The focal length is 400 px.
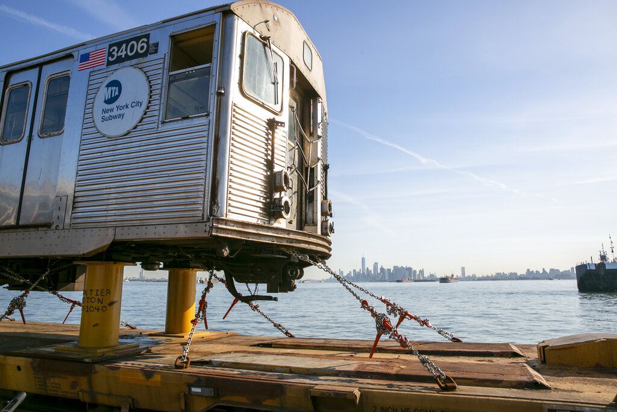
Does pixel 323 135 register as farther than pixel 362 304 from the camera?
Yes

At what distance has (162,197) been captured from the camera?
5617mm

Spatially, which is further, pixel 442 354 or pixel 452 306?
pixel 452 306

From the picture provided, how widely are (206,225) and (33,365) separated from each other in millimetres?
3452

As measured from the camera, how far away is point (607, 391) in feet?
12.6

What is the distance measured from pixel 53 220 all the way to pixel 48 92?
251cm

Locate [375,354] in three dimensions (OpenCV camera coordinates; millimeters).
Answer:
(1037, 2287, 6234)

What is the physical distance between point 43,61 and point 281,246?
18.3ft

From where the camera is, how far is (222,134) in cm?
545

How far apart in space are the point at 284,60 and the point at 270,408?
17.4 ft

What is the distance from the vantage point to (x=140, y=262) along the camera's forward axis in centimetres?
797

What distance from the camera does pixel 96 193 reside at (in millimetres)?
6148

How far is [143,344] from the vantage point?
23.9 ft

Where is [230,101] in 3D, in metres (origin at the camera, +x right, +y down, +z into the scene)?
(-1.07, -1.43, 5.55)

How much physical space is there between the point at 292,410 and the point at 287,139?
4220mm

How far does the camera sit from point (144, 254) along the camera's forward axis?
7.12m

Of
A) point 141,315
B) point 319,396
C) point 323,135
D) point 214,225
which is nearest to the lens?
point 319,396

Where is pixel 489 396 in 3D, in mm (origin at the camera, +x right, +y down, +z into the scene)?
(1631, 1709, 3639)

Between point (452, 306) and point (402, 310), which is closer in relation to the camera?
point (402, 310)

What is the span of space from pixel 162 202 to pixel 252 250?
1.47m

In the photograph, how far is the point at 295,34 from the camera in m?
7.45

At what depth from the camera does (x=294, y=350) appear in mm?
6656

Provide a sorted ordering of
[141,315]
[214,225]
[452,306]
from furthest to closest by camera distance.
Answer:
[452,306] → [141,315] → [214,225]
